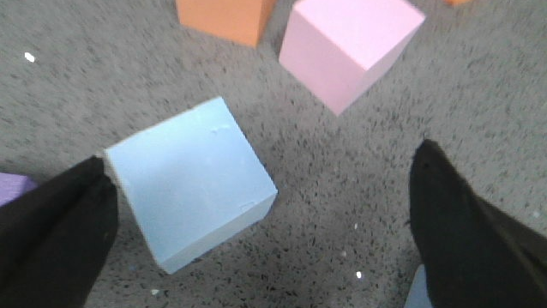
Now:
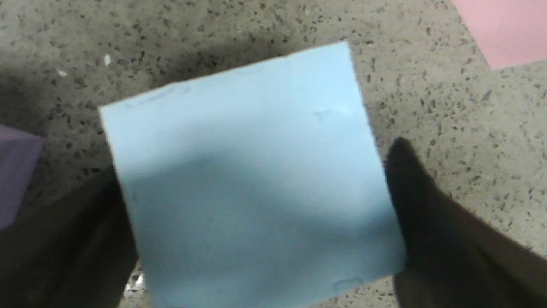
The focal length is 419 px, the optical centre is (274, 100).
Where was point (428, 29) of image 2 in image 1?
[292, 101]
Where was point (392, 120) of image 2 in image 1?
[281, 156]
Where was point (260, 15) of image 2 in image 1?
hidden
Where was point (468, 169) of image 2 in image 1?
[337, 176]
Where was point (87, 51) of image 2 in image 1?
[87, 152]
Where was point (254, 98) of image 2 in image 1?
[172, 129]
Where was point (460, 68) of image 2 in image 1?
[317, 118]
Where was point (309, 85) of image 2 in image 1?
[199, 119]
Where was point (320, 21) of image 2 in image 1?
hidden
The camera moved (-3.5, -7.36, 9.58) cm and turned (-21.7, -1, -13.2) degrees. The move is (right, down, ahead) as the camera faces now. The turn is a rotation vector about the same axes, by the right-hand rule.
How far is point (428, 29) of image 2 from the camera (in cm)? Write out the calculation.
Match in image 1: (292, 101)
Lens distortion: small
Corrected for the turn = (292, 101) rotated by (21.7, 1, 13.2) degrees = (319, -59)
Parallax in x = 319 - 428 = -109 px
Pixels from centre = 319 - 274 = 45 px
Depth = (focal length * move right - pixels from centre * move ahead) / parallax = (419 * (-3.5) - 45 * 9.58) / (-109) = (-1466.5 - 431.1) / (-109) = -1897.6 / (-109) = 17.4 cm
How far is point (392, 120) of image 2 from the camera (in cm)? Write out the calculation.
Match in image 1: (281, 156)
Lens distortion: small
Corrected for the turn = (281, 156) rotated by (21.7, 1, 13.2) degrees = (294, -3)
Parallax in y = -3 - 120 = -123 px
Pixels from centre = -3 - 100 = -103 px
Depth = (focal length * move down - pixels from centre * move ahead) / parallax = (419 * (-7.36) - (-103) * 9.58) / (-123) = (-3083.84 - (-986.74)) / (-123) = -2097.1 / (-123) = 17.0 cm
